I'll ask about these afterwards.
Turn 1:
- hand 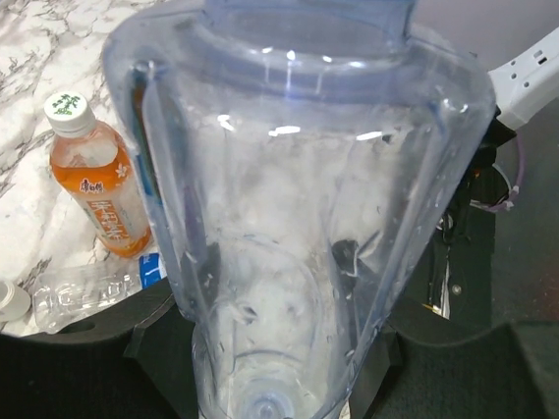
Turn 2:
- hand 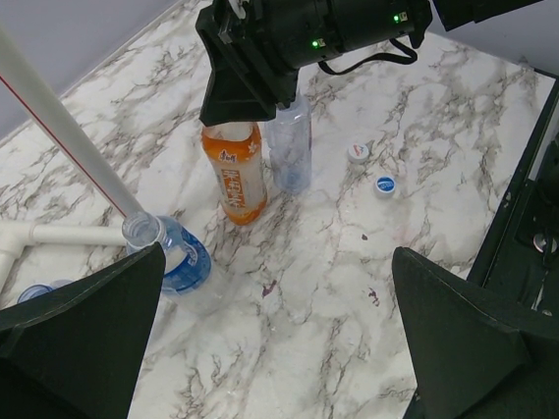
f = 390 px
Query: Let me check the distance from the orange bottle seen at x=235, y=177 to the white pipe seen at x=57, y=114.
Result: 188mm.
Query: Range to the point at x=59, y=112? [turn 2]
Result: 306mm.
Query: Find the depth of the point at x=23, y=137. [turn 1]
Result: 532mm.
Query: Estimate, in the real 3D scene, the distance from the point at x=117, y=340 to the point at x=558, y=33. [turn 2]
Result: 838mm.
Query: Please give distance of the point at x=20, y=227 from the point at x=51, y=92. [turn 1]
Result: 223mm.
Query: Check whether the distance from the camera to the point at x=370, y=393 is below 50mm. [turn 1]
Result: No.
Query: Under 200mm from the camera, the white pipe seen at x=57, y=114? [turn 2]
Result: No.
